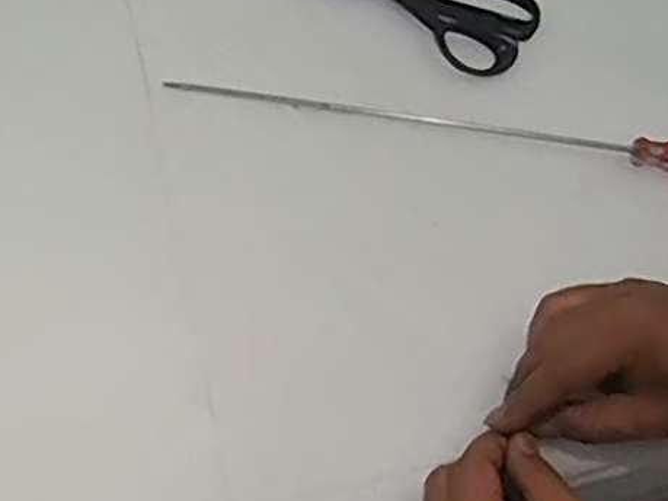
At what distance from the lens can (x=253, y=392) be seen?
486 mm

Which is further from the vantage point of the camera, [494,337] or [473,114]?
[473,114]

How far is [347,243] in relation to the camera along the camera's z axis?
1.724ft

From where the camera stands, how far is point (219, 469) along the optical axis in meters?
0.476

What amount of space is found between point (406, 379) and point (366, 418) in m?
0.031

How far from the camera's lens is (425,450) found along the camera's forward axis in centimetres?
47.6

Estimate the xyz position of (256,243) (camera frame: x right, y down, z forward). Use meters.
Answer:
(-0.041, -0.004, 0.519)

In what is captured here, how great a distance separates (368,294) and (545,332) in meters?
0.103

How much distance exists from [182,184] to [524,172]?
0.197m

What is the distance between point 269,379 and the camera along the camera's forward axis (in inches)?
19.25

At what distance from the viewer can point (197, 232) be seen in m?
0.524

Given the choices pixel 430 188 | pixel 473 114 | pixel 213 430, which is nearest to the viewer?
pixel 213 430

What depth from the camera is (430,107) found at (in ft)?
1.962

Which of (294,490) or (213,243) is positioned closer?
(294,490)

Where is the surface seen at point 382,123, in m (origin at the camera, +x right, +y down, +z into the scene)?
(0.029, -0.076, 0.559)

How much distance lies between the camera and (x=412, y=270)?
52.4 centimetres

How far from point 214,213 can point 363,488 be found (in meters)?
0.171

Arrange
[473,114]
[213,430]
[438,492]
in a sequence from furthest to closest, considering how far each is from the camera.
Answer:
[473,114] → [213,430] → [438,492]

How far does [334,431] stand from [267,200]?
0.135m

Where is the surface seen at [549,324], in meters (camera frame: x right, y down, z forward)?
(0.106, 0.036, 0.460)

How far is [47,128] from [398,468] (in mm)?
292

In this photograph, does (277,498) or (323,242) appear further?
(323,242)

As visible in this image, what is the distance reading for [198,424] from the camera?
48.4 cm
